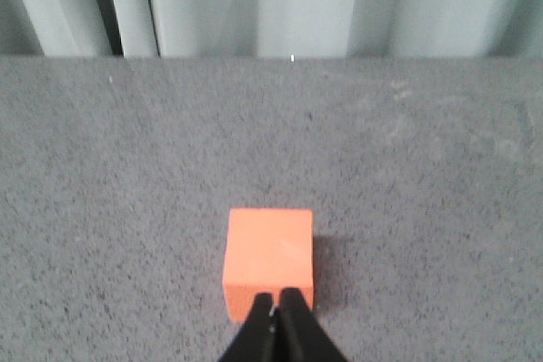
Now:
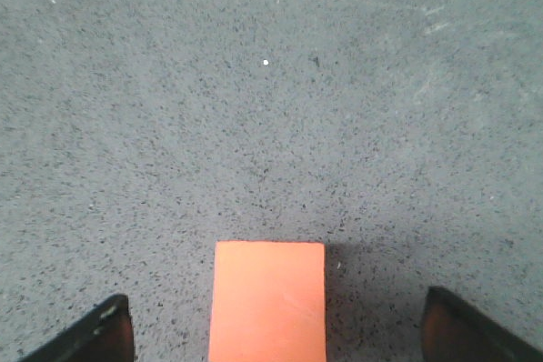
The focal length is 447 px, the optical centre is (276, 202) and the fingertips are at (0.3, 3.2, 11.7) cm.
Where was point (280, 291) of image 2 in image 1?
[278, 240]
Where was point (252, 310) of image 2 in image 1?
[256, 251]
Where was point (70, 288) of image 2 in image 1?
[110, 266]
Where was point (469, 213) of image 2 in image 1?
[433, 215]
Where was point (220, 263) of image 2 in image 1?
[233, 223]
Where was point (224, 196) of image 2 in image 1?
[236, 204]
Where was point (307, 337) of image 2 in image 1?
[299, 268]
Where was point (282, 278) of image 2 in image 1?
[280, 232]
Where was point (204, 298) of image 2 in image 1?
[217, 272]
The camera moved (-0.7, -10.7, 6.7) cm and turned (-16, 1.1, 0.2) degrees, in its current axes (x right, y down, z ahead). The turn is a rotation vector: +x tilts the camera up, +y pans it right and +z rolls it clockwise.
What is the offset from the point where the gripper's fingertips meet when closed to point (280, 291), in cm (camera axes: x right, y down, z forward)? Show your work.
Same point in image 1: (278, 240)
Lens distortion: small
Without the rotation = (278, 240) rotated by (16, -1.1, -0.2) degrees = (269, 114)
Parallax in y = 114 - 291 = -177 px
Pixels from centre = 114 - 202 = -88 px
Depth = (focal length × move down - pixels from centre × move ahead) / parallax = (447 × (-10.7) - (-88) × 6.7) / (-177) = (-4782.9 - (-589.6)) / (-177) = -4193.3 / (-177) = 23.7 cm
Right of the camera = (x - centre x) × depth / focal length = (280 - 276) × 23.7 / 447 = 0.2 cm
Down from the camera = (y - centre y) × depth / focal length = (291 - 202) × 23.7 / 447 = 4.7 cm
Offset = (right, down, depth) - fingertips = (0.2, 4.7, 23.7) - (0.3, 3.2, 11.7) = (-0.1, 1.5, 12.0) cm
Between the fingers? no
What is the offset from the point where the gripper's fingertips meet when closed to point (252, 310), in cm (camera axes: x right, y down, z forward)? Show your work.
Same point in image 1: (256, 251)
Lens distortion: small
Without the rotation = (256, 251) rotated by (16, -1.1, -0.2) degrees = (247, 125)
Parallax in y = 125 - 310 = -185 px
Pixels from centre = 125 - 202 = -77 px
Depth = (focal length × move down - pixels from centre × move ahead) / parallax = (447 × (-10.7) - (-77) × 6.7) / (-185) = (-4782.9 - (-515.9)) / (-185) = -4267 / (-185) = 23.1 cm
Right of the camera = (x - centre x) × depth / focal length = (252 - 276) × 23.1 / 447 = -1.2 cm
Down from the camera = (y - centre y) × depth / focal length = (310 - 202) × 23.1 / 447 = 5.6 cm
Offset = (right, down, depth) - fingertips = (-1.2, 5.6, 23.1) - (0.3, 3.2, 11.7) = (-1.5, 2.4, 11.4) cm
Between the fingers? no
